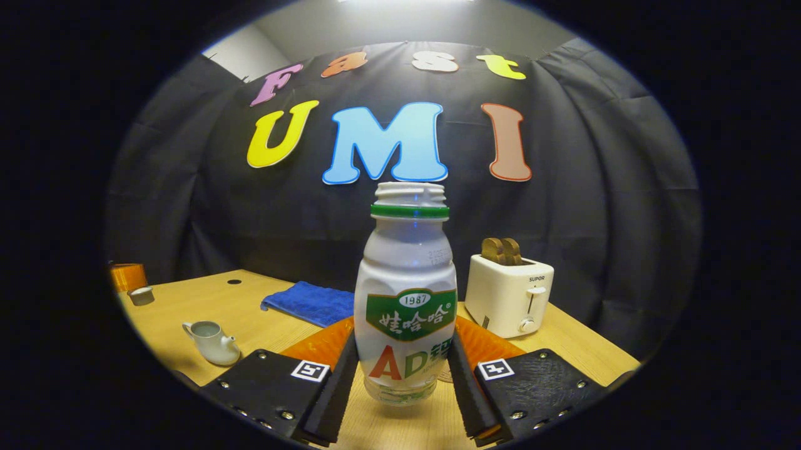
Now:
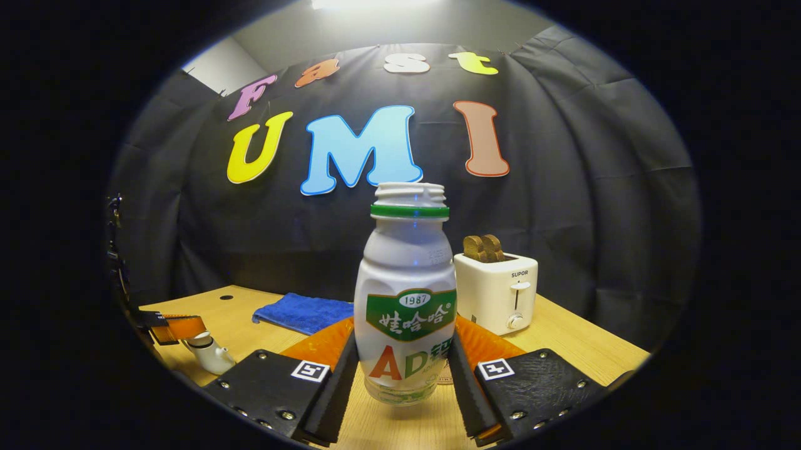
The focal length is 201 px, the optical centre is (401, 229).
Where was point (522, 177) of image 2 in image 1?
[543, 184]
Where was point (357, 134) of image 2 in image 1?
[383, 127]
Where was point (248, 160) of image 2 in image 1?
[269, 145]
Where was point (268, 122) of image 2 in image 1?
[292, 110]
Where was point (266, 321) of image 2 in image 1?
[275, 309]
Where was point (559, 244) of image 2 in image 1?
[572, 253]
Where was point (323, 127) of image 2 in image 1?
[349, 118]
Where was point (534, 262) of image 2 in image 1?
[551, 269]
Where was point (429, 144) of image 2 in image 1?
[455, 143]
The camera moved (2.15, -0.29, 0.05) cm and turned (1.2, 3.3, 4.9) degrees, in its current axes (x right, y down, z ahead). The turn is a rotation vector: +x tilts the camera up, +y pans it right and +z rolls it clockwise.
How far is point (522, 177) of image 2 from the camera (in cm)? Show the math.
Same point in image 1: (543, 184)
Lens distortion: too large to triangulate
Estimated depth ≈ 50.1 cm
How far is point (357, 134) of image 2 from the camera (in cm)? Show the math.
Same point in image 1: (383, 127)
Lens distortion: too large to triangulate
Estimated depth ≈ 51.5 cm
